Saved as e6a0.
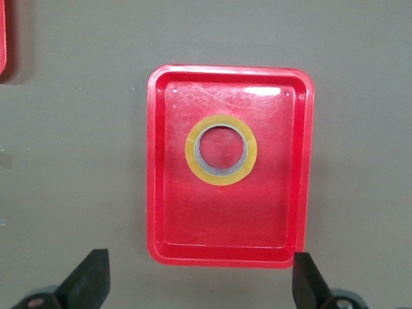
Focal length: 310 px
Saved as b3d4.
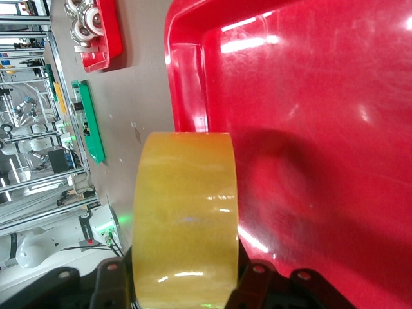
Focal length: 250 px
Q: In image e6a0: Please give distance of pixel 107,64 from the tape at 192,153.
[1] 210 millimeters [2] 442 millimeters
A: 1
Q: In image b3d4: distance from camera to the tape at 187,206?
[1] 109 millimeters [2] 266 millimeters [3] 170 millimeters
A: 1
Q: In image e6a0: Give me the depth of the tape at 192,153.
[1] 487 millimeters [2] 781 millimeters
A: 1
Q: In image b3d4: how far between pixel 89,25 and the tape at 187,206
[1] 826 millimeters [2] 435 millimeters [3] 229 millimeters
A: 2
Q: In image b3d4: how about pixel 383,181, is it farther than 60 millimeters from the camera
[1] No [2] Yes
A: 2
